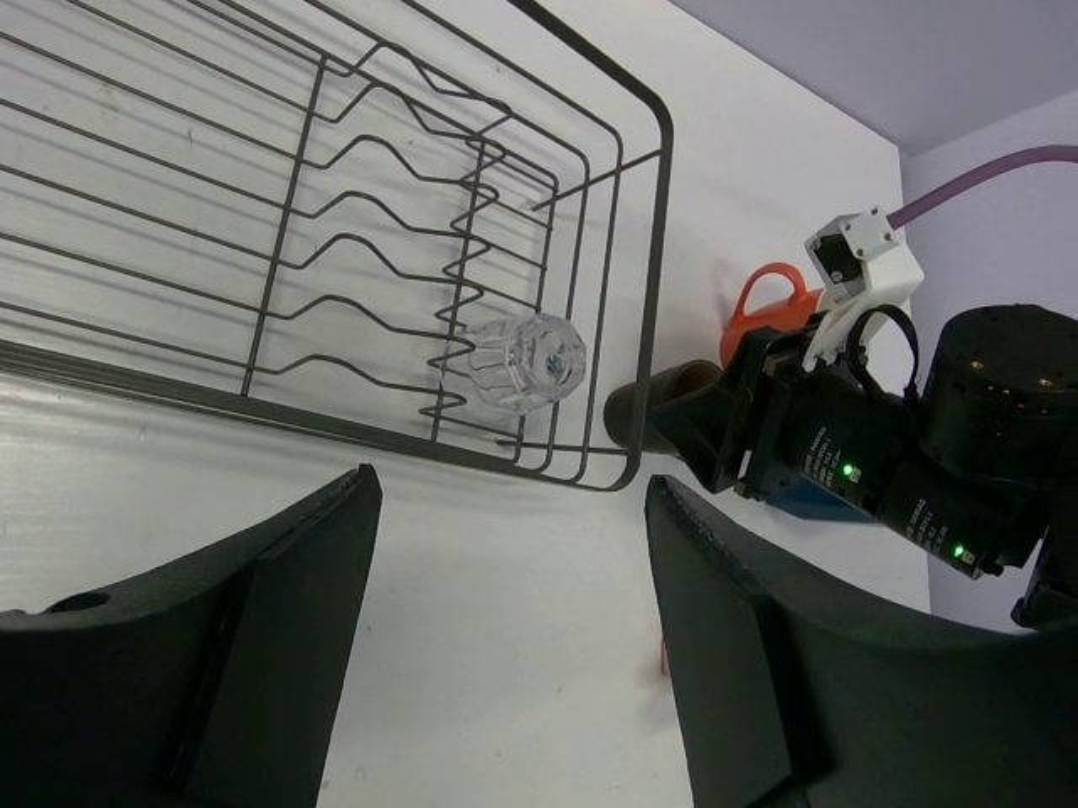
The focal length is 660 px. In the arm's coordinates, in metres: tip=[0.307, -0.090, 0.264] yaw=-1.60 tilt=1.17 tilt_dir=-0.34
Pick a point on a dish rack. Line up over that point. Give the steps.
Dish rack: pixel (266, 211)
Spot straight below the gripper: (249, 507)
Offset right in the image ≈ -0.008 m, after correcting for the viewing angle (in raw pixels, the point is right of the landing spot)
Offset up in the image ≈ 0.166 m
Image right, in the arm's axes = (cos(yaw), sin(yaw)) = (cos(-1.60), sin(-1.60)) = (-0.029, -1.000)
Image up, in the arm's axes = (-sin(yaw), cos(yaw)) = (1.000, -0.029)
Move = offset right × image right + offset up × image up = -0.008 × (-0.029, -1.000) + 0.166 × (1.000, -0.029) = (0.166, 0.003) m
Goal = tip + move = (0.307, -0.090) + (0.166, 0.003) = (0.473, -0.087) m
Distance to move = √(0.166² + 0.003²) = 0.166 m
Already lined up (within 0.02 m)? 0.166 ≥ 0.02, so no
